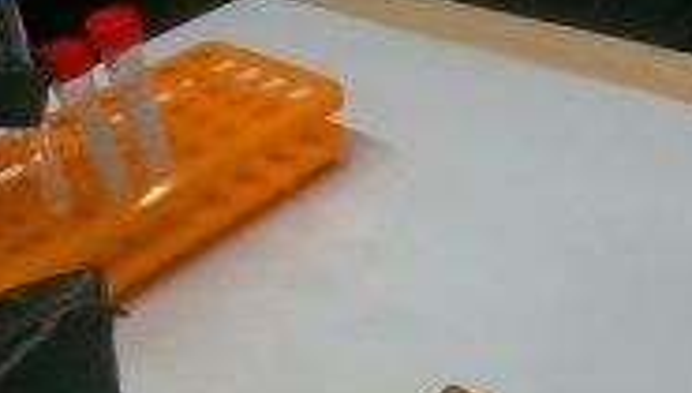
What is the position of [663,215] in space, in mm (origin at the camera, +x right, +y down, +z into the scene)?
(153, 9, 377)

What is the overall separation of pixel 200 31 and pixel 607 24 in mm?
1216

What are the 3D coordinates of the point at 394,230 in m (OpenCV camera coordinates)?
(0.025, 0.017, 0.405)

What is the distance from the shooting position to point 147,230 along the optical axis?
15.67 inches

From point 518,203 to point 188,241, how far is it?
0.532 feet

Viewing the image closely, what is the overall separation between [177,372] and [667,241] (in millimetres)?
225

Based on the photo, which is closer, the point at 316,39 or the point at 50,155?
the point at 50,155

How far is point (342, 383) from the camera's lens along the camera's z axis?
324 mm

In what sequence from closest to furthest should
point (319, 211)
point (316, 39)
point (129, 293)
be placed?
1. point (129, 293)
2. point (319, 211)
3. point (316, 39)

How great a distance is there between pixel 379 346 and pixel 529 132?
0.18 meters

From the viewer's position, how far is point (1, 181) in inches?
17.22

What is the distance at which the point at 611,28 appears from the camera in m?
1.67

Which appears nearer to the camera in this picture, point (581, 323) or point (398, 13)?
point (581, 323)

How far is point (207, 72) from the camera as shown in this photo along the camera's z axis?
0.48 m

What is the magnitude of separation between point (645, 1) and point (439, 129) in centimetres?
132.9

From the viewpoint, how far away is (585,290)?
344 mm

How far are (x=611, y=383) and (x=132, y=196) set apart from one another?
22.2 centimetres

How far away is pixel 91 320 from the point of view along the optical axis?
0.273 feet

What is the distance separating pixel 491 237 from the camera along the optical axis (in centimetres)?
38.6

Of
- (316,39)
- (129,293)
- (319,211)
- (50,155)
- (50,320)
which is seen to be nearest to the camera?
(50,320)

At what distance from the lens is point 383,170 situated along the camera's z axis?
453 mm

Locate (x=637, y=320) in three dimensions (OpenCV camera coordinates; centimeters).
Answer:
(12.1, 5.1, 32.3)

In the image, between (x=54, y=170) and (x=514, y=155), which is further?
(x=514, y=155)
